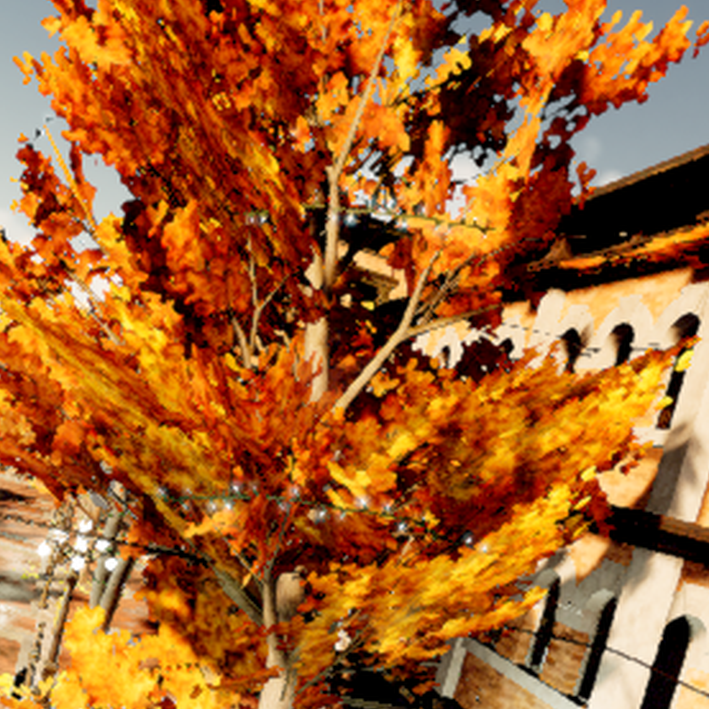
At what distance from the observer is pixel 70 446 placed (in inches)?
235

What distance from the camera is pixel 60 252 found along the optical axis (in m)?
17.3

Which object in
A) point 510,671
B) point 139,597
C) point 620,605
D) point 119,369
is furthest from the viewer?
point 510,671

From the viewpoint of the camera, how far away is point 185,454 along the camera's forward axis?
526 centimetres

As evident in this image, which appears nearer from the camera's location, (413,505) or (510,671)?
(413,505)

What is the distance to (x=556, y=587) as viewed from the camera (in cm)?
920

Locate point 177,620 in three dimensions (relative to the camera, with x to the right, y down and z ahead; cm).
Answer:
(-152, 230, 665)

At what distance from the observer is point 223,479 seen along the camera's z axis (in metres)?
5.20

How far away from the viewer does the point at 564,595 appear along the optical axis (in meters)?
8.72

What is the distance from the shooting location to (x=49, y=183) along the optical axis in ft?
55.7

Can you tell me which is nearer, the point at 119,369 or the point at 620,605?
the point at 119,369

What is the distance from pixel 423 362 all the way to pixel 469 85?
2425mm

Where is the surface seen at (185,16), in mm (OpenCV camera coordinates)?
(-1103, -2077, 5557)

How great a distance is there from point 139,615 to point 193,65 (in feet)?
66.7

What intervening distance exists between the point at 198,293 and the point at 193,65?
1.61m

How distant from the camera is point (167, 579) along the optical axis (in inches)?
267

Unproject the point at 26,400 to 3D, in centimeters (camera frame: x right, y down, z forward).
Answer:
(-252, 37, 608)

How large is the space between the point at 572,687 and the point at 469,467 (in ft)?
13.0

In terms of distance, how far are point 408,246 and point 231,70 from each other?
5.26 feet

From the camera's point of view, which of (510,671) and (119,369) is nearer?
(119,369)

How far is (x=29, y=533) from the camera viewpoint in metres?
31.4

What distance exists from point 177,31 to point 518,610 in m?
4.82

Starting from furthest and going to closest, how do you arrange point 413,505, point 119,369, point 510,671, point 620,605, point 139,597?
point 510,671 → point 620,605 → point 139,597 → point 413,505 → point 119,369
